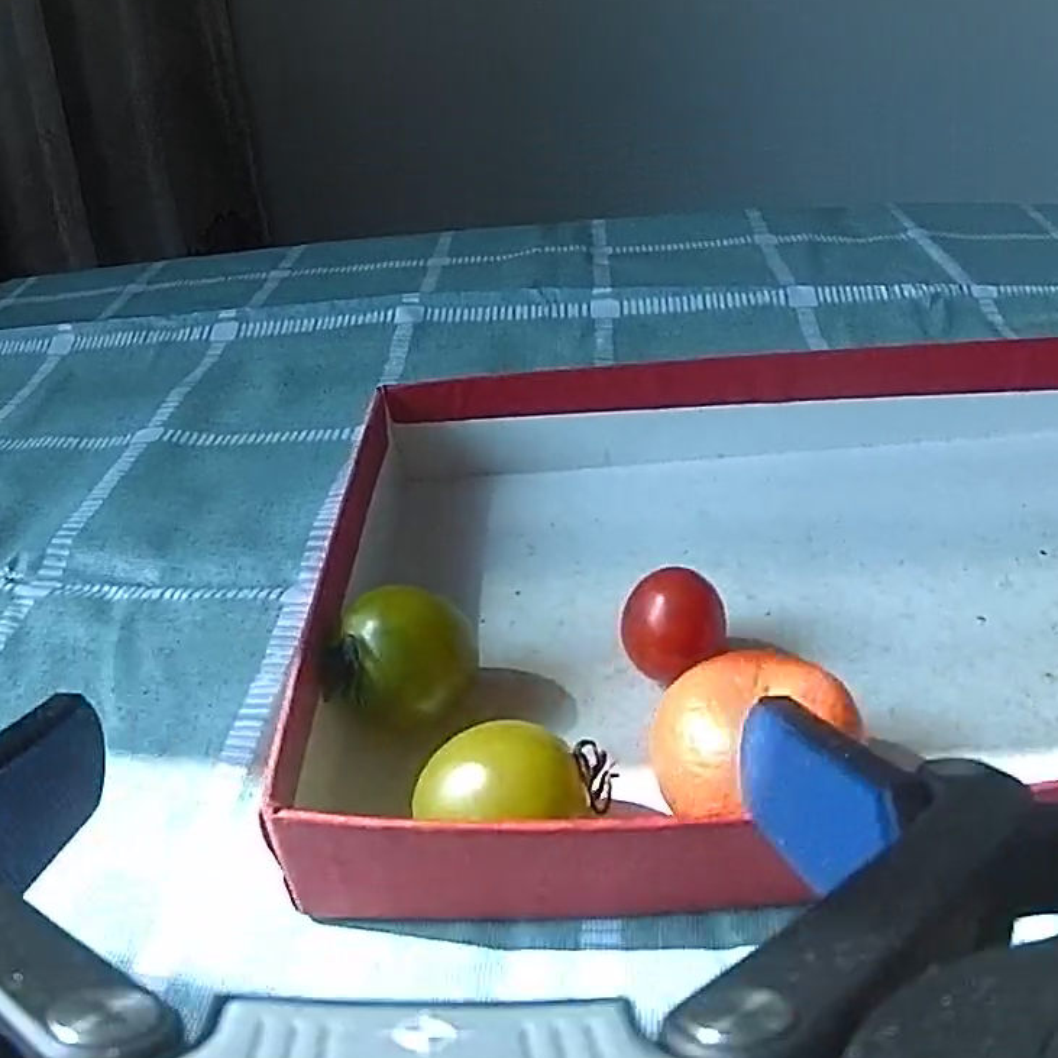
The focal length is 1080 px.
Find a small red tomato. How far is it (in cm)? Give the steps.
Location: (672, 621)
Edges: (623, 648), (716, 595)
Size in the image = √((716 − 623)² + (648 − 595)²) = 107 px
Real size ≈ 2.6 cm
Distance from the camera = focal length × real size / size in the image = 1080 × 2.6 / 107 = 26.2 cm
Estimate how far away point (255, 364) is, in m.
0.471
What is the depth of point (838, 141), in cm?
105.9
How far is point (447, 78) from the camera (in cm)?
118.3
